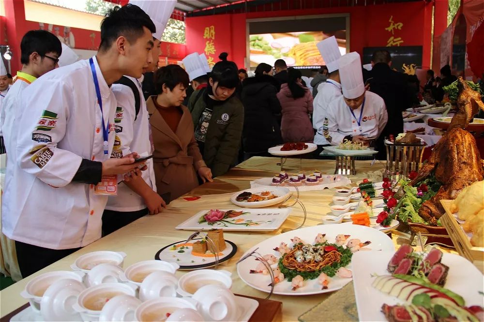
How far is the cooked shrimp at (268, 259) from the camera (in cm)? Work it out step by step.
Edge pixels: (261, 255), (274, 264)
Physical span ≈ 4.6 cm
Span in pixels = √((274 − 261)² + (264 − 255)²) = 16 px
Focal length ≈ 430 px
Depth = focal length × physical span / span in pixels = 430 × 4.6 / 16 = 123.6 cm
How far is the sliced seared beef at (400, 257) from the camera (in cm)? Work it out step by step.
Edge pixels: (410, 246), (388, 271)
Physical span ≈ 7.4 cm
Span in pixels = √((410 − 388)² + (271 − 246)²) = 33 px
Depth = focal length × physical span / span in pixels = 430 × 7.4 / 33 = 96.4 cm
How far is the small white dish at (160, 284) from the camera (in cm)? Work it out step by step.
Edge pixels: (139, 287), (177, 287)
Physical span ≈ 7.5 cm
Span in pixels = 177 − 139 = 38 px
Depth = focal length × physical span / span in pixels = 430 × 7.5 / 38 = 84.9 cm
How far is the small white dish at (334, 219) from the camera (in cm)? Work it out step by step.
Edge pixels: (322, 220), (343, 218)
Physical span ≈ 8.3 cm
Span in pixels = √((343 − 322)² + (220 − 218)²) = 21 px
Depth = focal length × physical span / span in pixels = 430 × 8.3 / 21 = 170.0 cm
